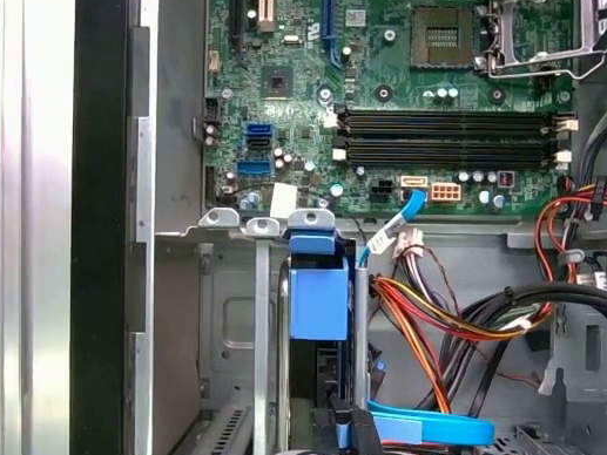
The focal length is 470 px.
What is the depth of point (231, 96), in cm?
31.5
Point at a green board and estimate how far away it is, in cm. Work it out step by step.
Pixel: (369, 9)
Endpoints: (207, 89), (571, 91)
Span in pixels = sqrt((571 - 207)^2 + (91 - 89)^2) = 364 px
Real span: about 24.5 cm
Distance from the camera = focal length * real span / span in pixels = 470 * 24.5 / 364 = 31.6 cm
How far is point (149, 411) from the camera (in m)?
0.17
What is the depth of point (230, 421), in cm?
28.9
